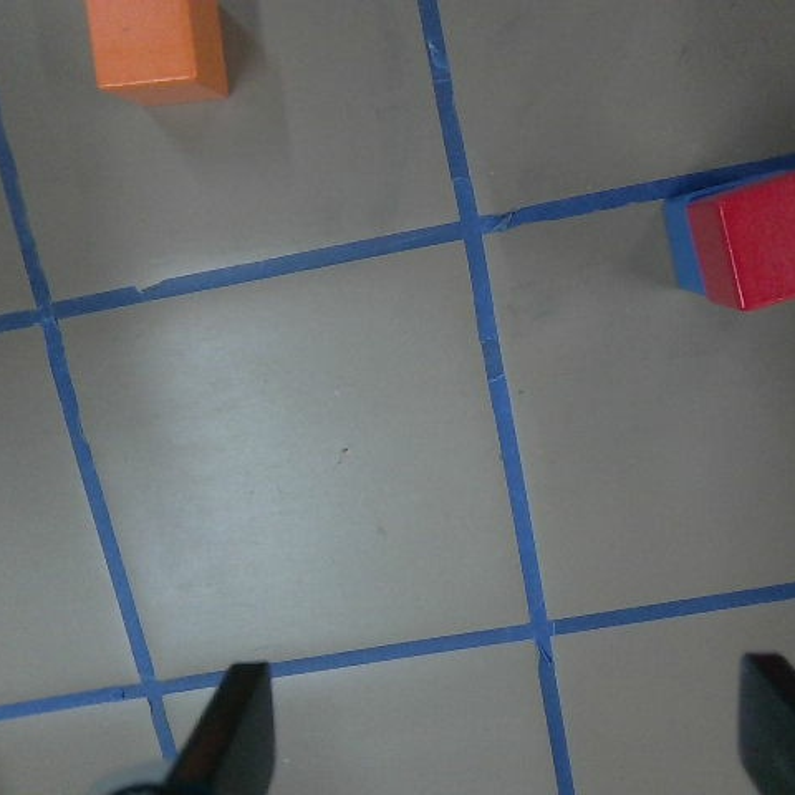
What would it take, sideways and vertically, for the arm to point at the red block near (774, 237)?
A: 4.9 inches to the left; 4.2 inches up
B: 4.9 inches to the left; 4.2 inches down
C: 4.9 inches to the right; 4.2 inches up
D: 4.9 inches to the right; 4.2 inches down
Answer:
C
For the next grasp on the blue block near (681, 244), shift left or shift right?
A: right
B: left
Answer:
A
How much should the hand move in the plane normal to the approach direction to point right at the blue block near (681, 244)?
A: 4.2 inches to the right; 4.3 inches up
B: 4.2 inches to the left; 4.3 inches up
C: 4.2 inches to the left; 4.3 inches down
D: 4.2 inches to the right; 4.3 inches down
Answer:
A
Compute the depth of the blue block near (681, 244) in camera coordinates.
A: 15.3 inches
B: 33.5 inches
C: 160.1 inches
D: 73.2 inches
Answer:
A
